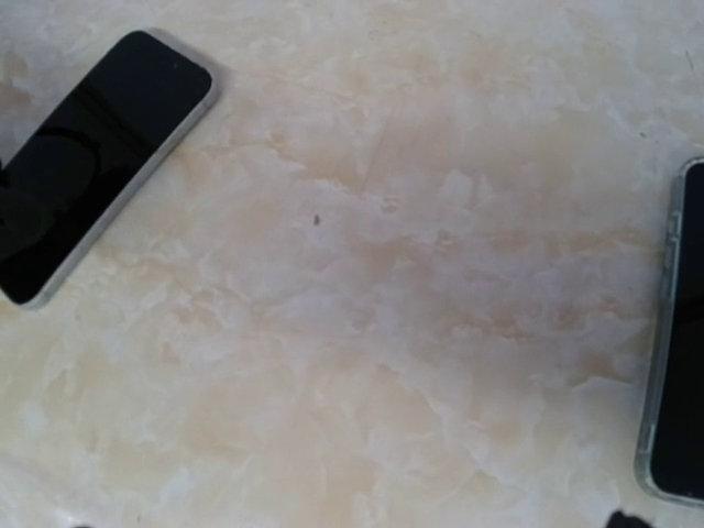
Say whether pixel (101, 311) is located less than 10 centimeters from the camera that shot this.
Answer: No.
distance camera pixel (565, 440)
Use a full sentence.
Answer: In camera coordinates, pixel (565, 440) has a depth of 21.1 centimeters.
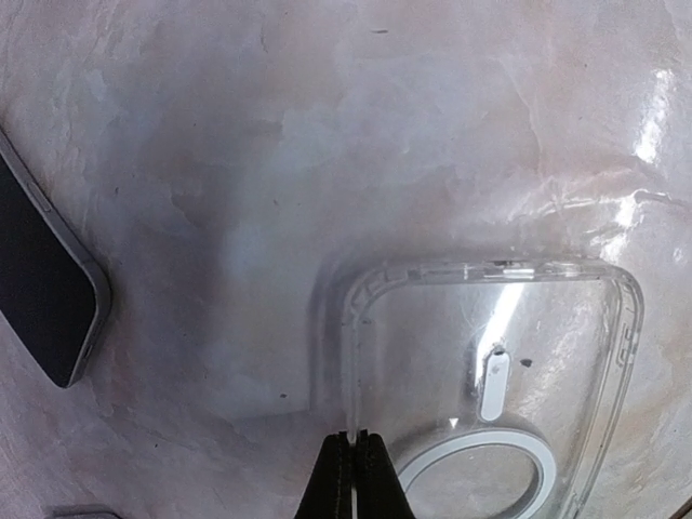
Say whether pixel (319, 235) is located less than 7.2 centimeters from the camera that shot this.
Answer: No.
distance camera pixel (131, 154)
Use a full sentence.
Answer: In camera coordinates, pixel (131, 154) has a depth of 10.4 centimeters.
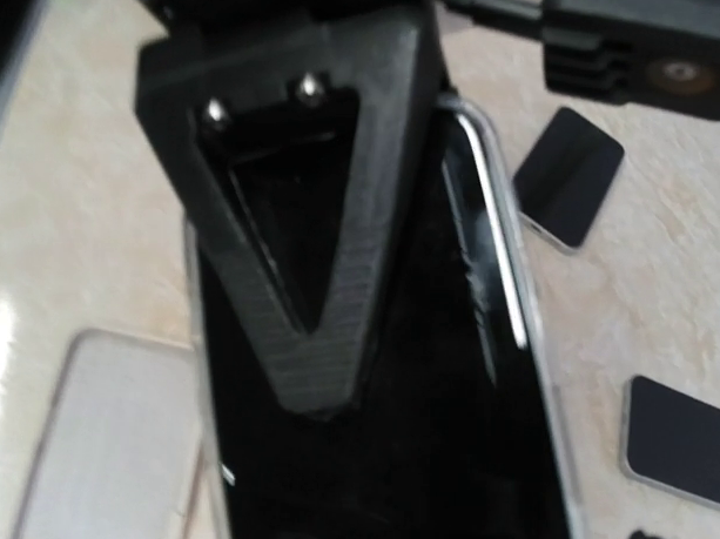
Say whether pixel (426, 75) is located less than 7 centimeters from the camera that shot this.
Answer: No.
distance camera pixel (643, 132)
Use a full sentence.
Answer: In camera coordinates, pixel (643, 132) has a depth of 53.2 centimeters.
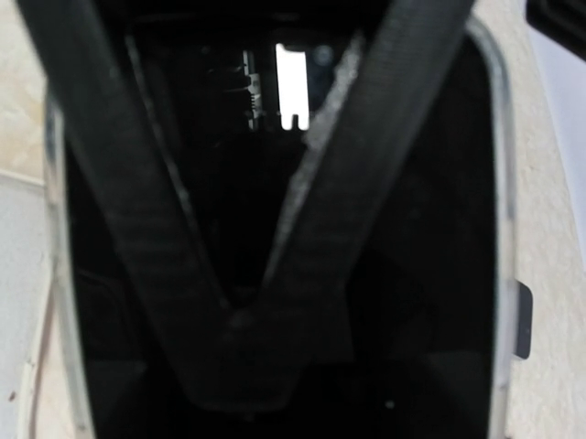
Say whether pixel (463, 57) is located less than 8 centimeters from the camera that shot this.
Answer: Yes.
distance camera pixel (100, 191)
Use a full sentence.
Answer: In camera coordinates, pixel (100, 191) has a depth of 5.8 centimeters.
